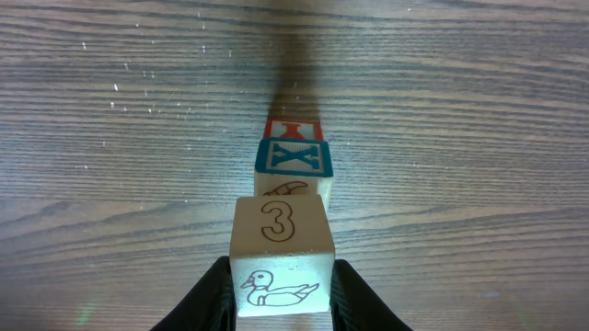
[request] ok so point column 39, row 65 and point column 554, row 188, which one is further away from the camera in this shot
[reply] point column 554, row 188
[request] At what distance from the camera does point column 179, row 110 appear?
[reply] 164mm
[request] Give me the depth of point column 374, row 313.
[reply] 61mm
